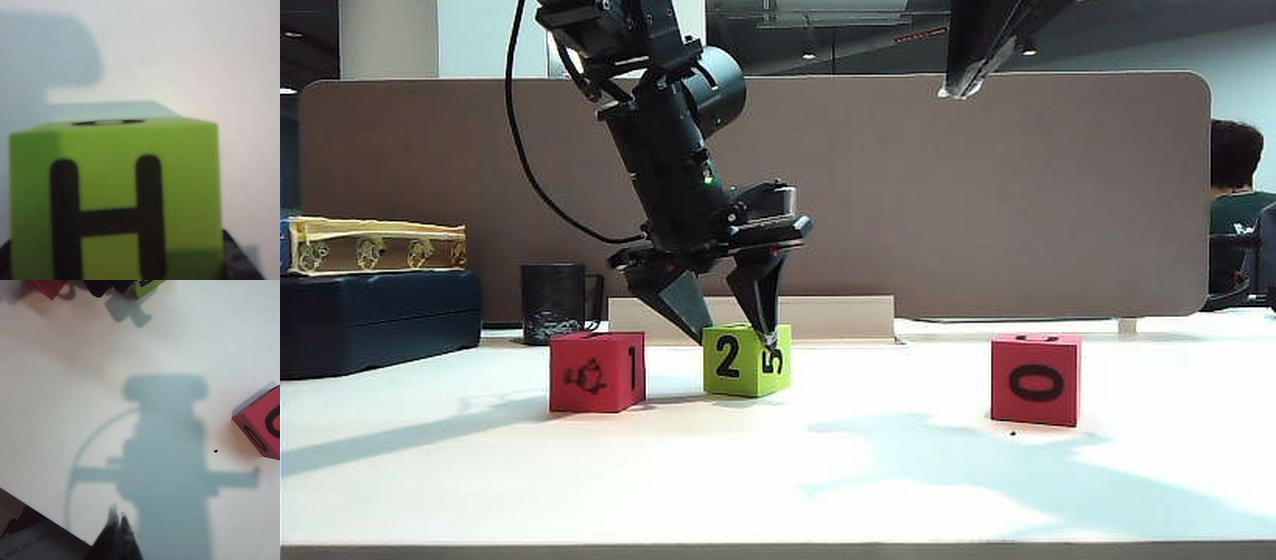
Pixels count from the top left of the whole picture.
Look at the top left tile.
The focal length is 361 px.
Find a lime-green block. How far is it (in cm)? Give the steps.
Pixel: (115, 203)
Edge pixels: (11, 206), (220, 202)
Span in the image = √((220 - 11)² + (206 - 202)²) = 209 px
Physical span ≈ 4.6 cm
Depth = focal length · physical span / span in the image = 361 · 4.6 / 209 = 7.9 cm
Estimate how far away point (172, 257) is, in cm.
8.1
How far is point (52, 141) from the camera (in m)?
0.078
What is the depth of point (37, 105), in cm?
13.3
